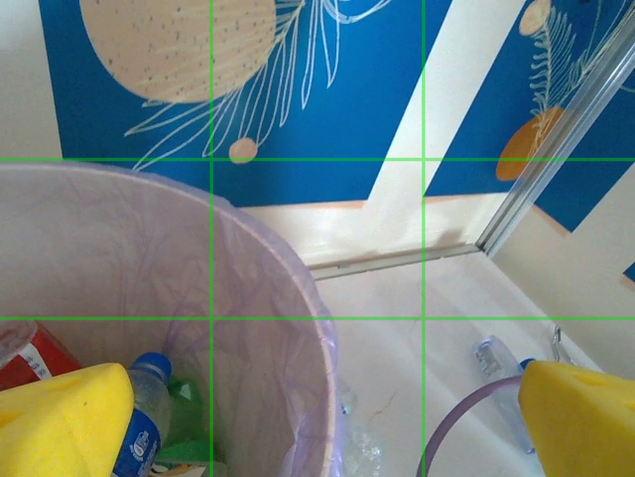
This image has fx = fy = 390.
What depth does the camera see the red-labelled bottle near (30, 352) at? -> 242 mm
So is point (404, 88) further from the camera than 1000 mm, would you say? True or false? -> False
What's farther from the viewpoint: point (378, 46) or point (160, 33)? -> Point (378, 46)
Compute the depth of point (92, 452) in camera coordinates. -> 81 mm
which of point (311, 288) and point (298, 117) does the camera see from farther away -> Point (298, 117)
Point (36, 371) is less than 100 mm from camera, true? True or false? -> False
